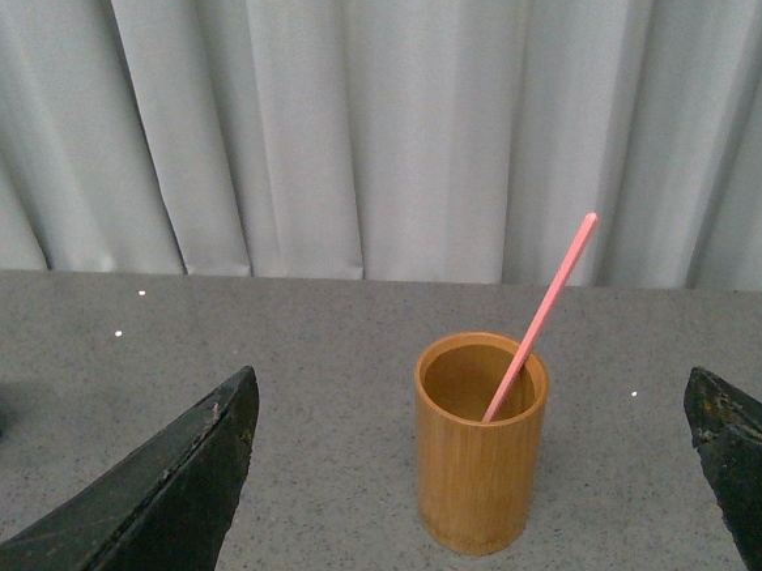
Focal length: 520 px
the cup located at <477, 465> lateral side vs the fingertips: right
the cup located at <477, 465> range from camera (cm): 30.2
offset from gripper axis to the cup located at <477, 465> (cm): 2.6 right / 18.3 down
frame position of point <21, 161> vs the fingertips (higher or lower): higher
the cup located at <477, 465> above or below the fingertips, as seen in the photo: below
